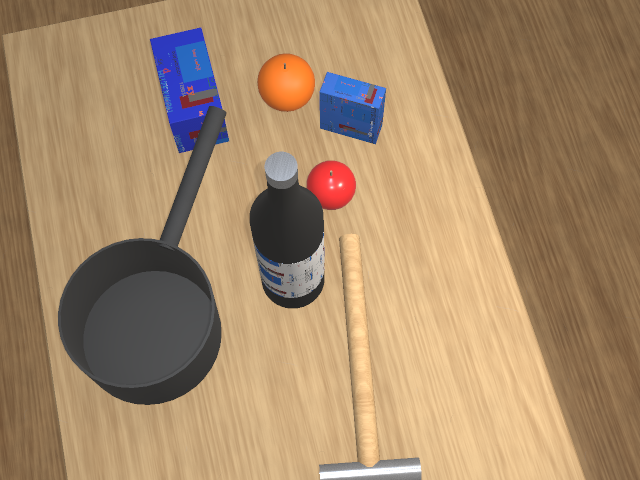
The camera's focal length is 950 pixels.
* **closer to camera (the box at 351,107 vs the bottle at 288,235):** the bottle
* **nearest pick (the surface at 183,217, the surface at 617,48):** the surface at 183,217
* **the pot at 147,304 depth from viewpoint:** 1.123 m
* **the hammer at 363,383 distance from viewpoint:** 1.063 m
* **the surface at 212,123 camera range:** 1.080 m
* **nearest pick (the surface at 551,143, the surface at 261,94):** the surface at 261,94
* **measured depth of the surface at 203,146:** 1.075 m
